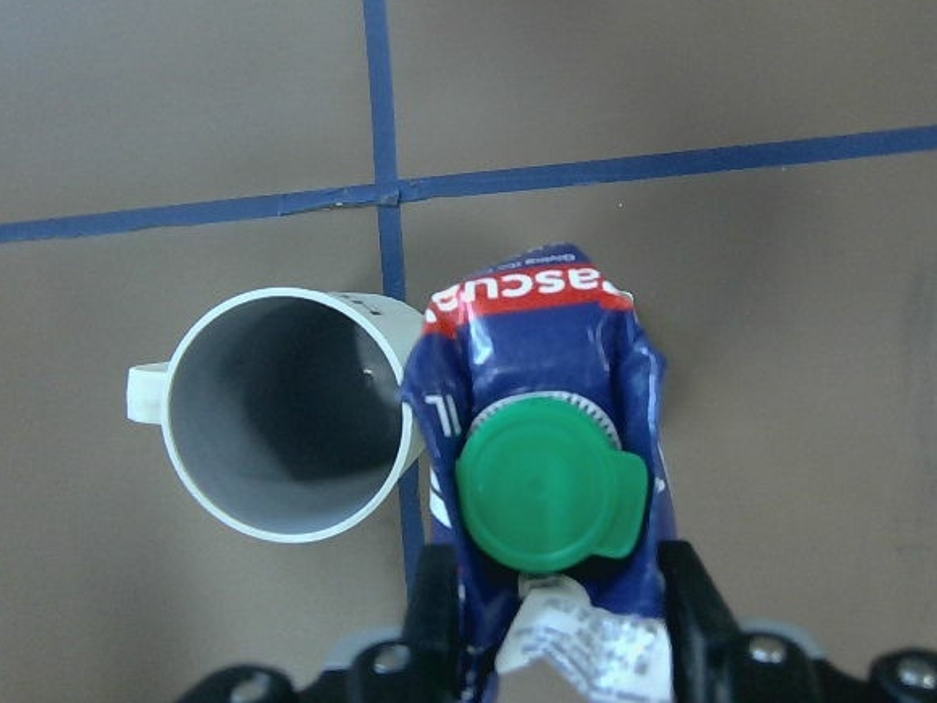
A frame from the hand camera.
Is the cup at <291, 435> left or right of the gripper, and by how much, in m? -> left by 0.101
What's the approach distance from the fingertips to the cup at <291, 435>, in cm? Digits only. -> 15.5
